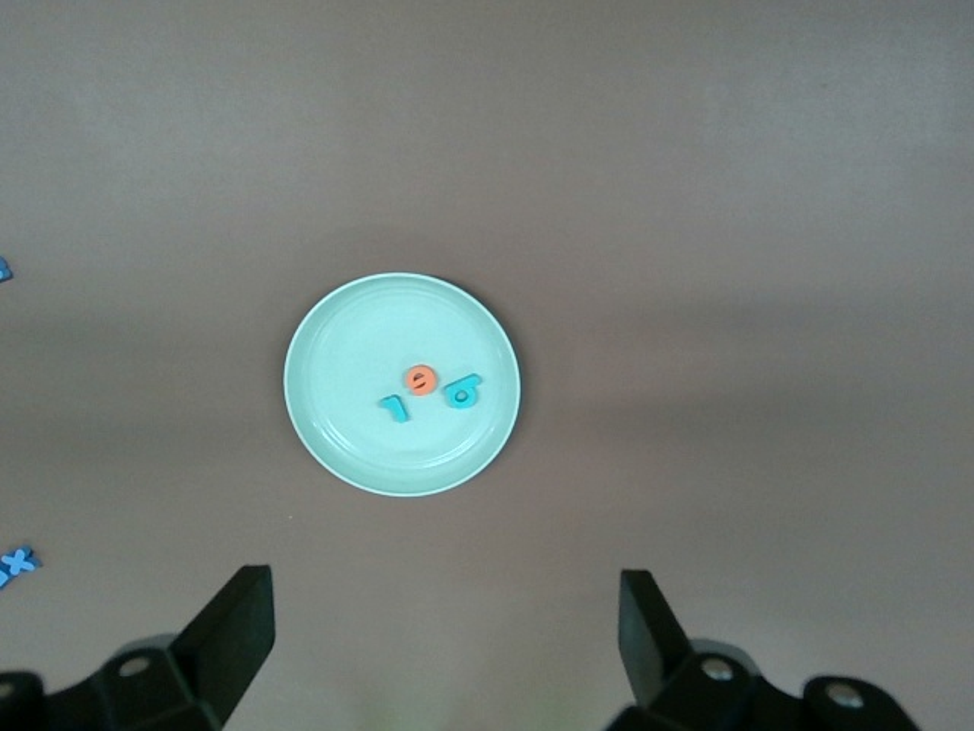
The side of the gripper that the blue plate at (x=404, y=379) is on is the left.
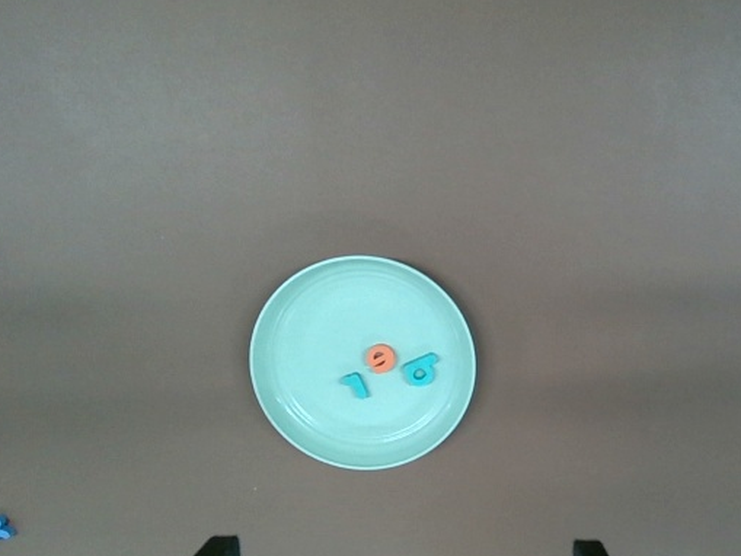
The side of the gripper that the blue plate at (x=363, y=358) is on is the left.
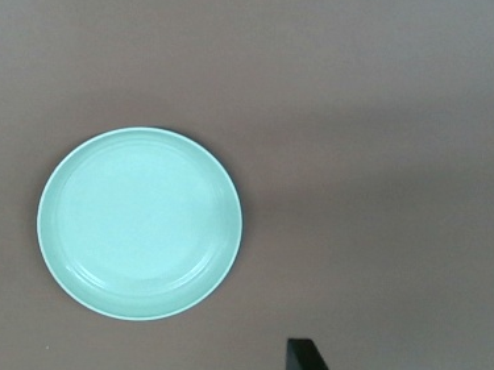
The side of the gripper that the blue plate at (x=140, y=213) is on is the left.
